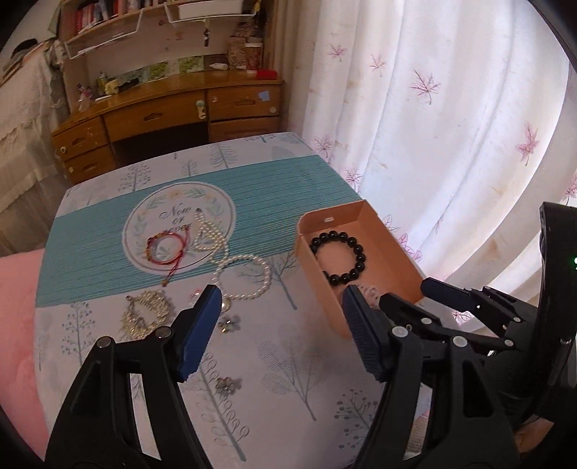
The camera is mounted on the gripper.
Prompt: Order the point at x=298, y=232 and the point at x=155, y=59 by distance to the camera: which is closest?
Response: the point at x=298, y=232

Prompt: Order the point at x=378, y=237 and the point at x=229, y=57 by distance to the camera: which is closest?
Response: the point at x=378, y=237

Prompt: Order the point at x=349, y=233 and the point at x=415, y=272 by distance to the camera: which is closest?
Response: the point at x=415, y=272

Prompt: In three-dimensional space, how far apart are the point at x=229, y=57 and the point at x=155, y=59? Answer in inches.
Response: 19.0 inches

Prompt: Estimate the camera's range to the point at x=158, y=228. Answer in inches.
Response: 12.7 inches

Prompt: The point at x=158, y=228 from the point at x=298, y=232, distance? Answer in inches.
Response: 9.0 inches

